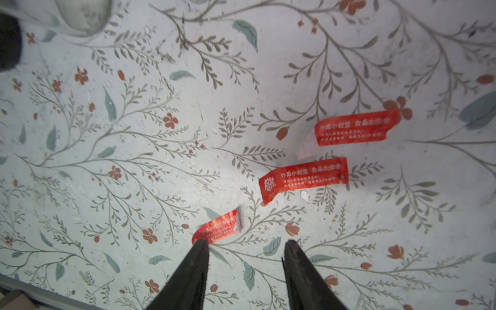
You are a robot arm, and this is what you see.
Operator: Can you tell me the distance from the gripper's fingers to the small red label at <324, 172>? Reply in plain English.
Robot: The small red label at <324, 172> is located 0.086 m from the end effector's fingertips.
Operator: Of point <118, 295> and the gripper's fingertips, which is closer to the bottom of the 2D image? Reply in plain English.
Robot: Point <118, 295> is nearer the bottom of the 2D image than the gripper's fingertips.
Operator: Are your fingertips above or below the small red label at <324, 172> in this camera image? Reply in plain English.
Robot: The fingertips appear below the small red label at <324, 172> in the camera image.
